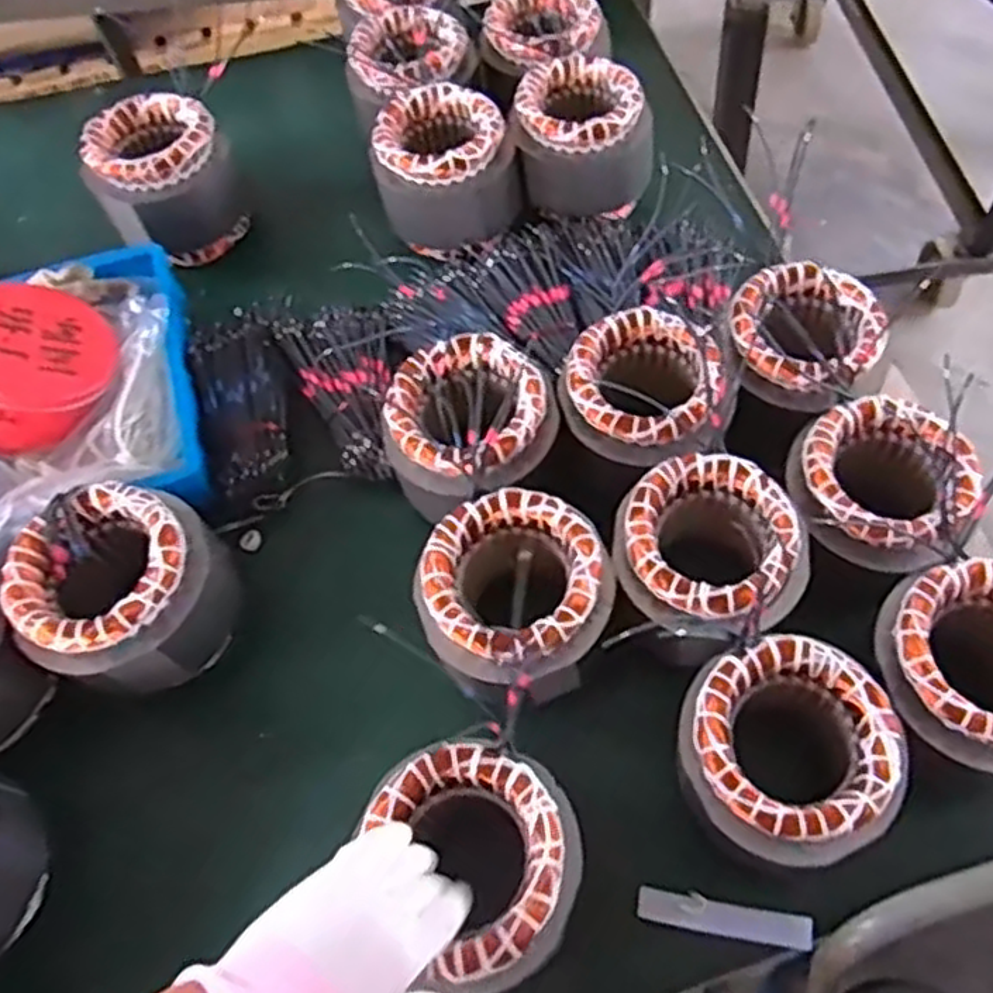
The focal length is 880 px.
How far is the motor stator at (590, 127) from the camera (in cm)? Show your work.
Endpoints: (580, 54), (580, 219)
Real size: about 17.9 cm
Apparent size = 219 - 54 = 165 px
Distance = focal length * real size / apparent size = 880 * 17.9 / 165 = 95.5 cm
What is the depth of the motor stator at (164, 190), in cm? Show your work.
Endpoints: (120, 100), (216, 260)
Real size: about 20.4 cm
Apparent size = sqrt((216 - 120)^2 + (260 - 100)^2) = 187 px
Distance = focal length * real size / apparent size = 880 * 20.4 / 187 = 96.0 cm
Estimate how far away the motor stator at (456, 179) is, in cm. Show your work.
Endpoints: (421, 86), (471, 248)
Real size: about 18.0 cm
Apparent size = sqrt((471 - 421)^2 + (248 - 86)^2) = 170 px
Distance = focal length * real size / apparent size = 880 * 18.0 / 170 = 93.2 cm
